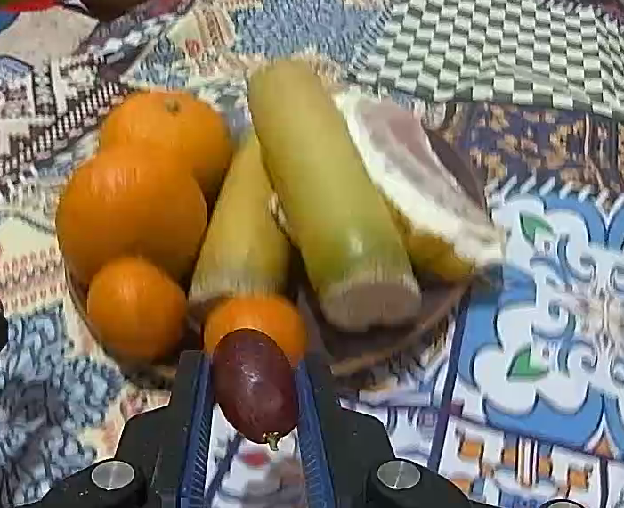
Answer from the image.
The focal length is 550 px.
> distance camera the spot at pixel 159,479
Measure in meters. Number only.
0.079
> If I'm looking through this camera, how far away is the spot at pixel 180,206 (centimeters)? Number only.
20.6
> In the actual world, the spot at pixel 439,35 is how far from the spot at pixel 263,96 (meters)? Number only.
0.283
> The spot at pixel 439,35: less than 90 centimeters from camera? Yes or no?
yes
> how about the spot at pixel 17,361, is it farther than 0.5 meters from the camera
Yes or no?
no
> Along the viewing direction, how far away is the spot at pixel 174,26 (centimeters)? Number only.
41.3
